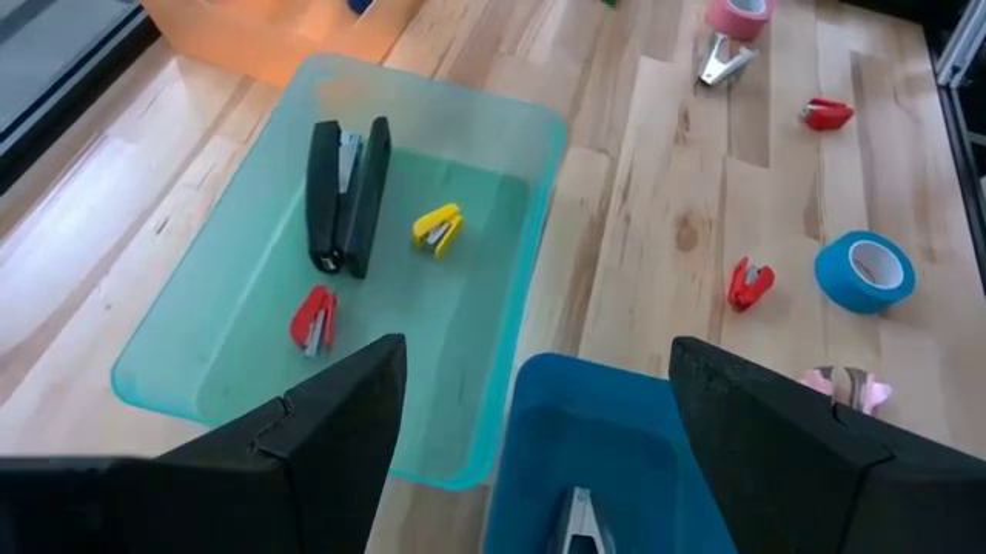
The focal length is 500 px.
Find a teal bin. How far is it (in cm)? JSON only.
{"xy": [210, 360], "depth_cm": 30.6}
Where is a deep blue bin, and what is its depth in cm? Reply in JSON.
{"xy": [596, 439], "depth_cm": 31.5}
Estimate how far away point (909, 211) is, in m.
0.44
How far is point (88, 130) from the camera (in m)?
0.38
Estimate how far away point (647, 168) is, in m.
0.43
